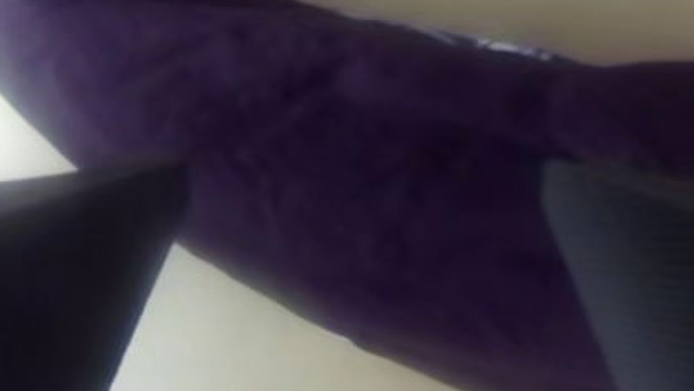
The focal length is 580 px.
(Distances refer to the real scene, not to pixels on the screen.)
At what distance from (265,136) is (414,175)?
0.066 m

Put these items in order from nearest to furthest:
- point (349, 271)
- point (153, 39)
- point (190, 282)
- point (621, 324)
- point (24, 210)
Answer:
point (24, 210) → point (621, 324) → point (349, 271) → point (153, 39) → point (190, 282)

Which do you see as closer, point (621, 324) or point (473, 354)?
point (621, 324)

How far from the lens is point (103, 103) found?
0.858 feet

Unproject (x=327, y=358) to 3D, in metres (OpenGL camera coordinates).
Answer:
(-0.009, -0.073, -0.251)

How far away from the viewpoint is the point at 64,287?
0.233ft

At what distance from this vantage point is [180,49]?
0.790 feet

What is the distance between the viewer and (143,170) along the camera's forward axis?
0.092 meters

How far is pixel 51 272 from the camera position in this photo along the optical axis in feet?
0.224

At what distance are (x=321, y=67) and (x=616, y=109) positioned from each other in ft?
0.359

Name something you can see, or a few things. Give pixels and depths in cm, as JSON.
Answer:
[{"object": "shirt", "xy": [302, 148], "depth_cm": 22.0}]

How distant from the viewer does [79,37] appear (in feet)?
0.881

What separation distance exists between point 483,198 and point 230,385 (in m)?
0.162

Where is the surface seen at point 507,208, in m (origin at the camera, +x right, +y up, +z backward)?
(0.049, -0.006, -0.177)

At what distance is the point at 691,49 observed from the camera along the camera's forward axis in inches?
7.86

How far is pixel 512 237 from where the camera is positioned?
17.6cm

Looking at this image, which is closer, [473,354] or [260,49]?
[473,354]

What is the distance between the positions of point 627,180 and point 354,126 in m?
0.140
